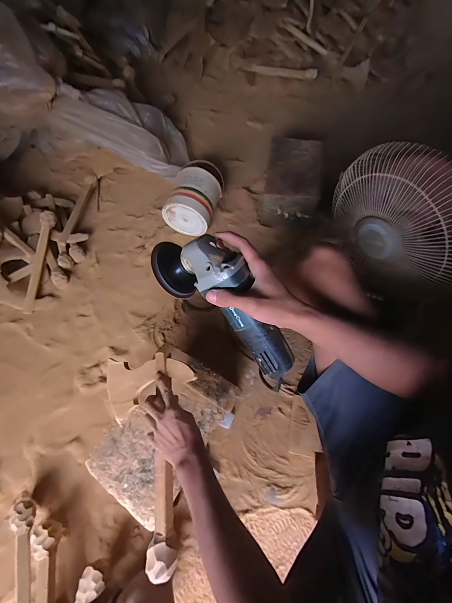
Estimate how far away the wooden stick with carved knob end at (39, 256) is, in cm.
99.0
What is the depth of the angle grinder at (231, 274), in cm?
41.2
